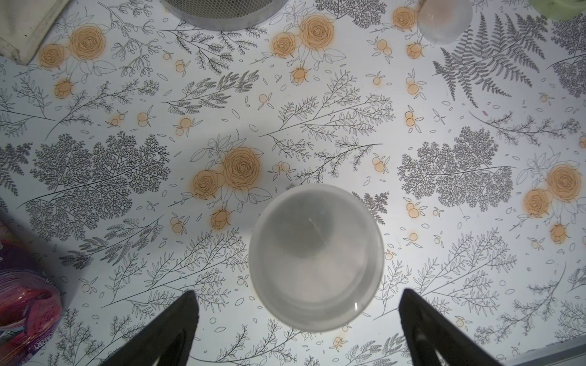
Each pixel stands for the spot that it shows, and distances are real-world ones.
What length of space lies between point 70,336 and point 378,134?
0.377 meters

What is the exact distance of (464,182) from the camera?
0.232 m

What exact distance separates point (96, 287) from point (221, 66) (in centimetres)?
25.6

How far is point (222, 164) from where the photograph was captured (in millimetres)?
226

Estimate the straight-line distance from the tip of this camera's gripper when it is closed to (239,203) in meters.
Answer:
0.145

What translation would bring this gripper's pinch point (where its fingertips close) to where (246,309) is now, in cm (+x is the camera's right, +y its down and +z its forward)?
(-5.2, 7.4, 11.9)

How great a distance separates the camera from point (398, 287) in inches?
8.67

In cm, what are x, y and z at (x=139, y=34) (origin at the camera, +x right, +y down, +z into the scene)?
(-18.0, -15.8, 23.5)

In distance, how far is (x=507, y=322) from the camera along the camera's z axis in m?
0.220

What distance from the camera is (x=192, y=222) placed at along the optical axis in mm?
220

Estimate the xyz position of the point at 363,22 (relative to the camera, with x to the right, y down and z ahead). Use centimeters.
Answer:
(8.0, -17.7, 24.4)

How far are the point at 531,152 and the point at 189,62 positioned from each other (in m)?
0.405

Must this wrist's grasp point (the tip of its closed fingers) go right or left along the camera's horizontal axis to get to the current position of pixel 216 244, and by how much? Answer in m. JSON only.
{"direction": "left", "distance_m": 0.085}

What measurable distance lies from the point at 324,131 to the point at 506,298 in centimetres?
26.1

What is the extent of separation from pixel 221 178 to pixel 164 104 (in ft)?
0.335

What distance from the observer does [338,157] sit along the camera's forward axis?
231mm

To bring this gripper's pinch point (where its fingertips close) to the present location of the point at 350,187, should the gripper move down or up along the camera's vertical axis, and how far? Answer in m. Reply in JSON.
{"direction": "up", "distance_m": 0.045}

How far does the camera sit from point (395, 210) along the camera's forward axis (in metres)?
0.227

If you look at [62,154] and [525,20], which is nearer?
[62,154]

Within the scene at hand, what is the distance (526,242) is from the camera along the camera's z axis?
228mm

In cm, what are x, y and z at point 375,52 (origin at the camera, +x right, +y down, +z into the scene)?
(9.4, -14.2, 24.2)

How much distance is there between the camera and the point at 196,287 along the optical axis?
21.6 centimetres

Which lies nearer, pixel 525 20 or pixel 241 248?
pixel 241 248

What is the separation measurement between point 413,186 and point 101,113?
35.4 cm
